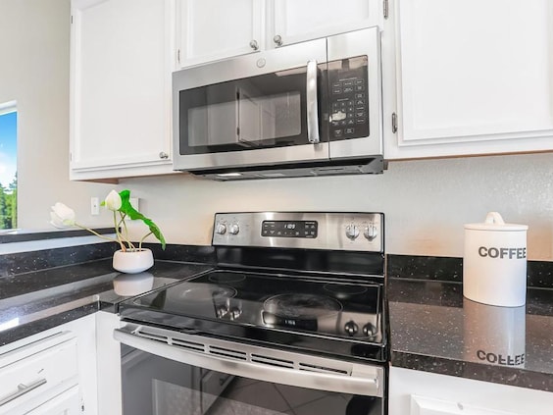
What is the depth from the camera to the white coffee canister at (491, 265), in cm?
87.3
